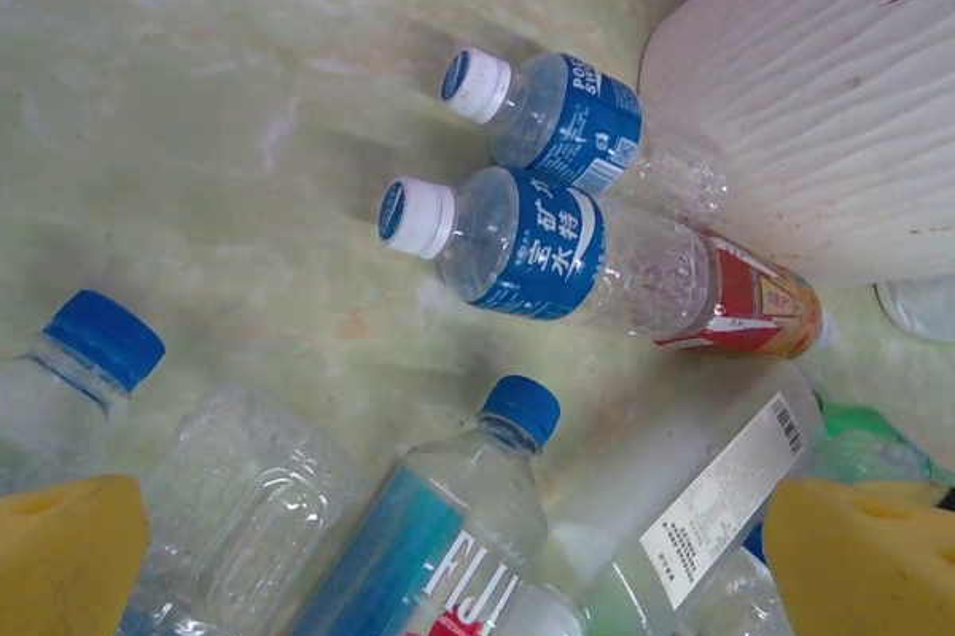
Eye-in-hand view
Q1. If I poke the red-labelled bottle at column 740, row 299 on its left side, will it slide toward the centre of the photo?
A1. no

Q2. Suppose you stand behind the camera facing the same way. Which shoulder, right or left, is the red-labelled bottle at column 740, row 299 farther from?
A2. left

